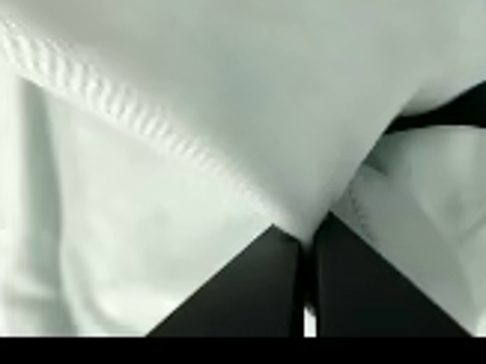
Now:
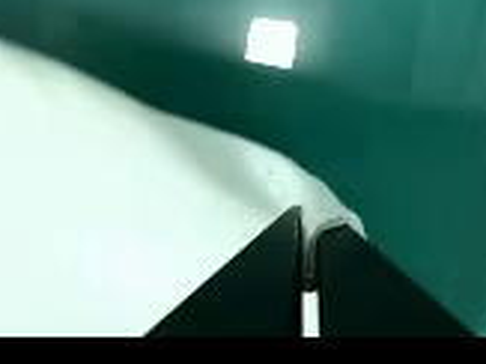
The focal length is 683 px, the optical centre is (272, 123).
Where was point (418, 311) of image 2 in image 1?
on the gripper
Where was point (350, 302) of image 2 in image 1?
on the gripper
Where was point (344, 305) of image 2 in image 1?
on the gripper
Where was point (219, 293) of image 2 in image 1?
on the gripper
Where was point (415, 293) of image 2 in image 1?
on the gripper
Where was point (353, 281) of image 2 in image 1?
on the gripper
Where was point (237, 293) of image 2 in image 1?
on the gripper
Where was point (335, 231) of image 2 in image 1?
on the gripper
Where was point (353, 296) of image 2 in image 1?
on the gripper
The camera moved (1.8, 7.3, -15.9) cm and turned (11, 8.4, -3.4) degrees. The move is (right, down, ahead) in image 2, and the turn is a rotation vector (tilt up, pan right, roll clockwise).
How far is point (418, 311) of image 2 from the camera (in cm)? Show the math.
Same point in image 1: it moves with the camera, so can't triangulate
Estimated depth: about 11.2 cm
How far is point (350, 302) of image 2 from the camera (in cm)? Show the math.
Same point in image 1: it moves with the camera, so can't triangulate
Estimated depth: about 12.1 cm
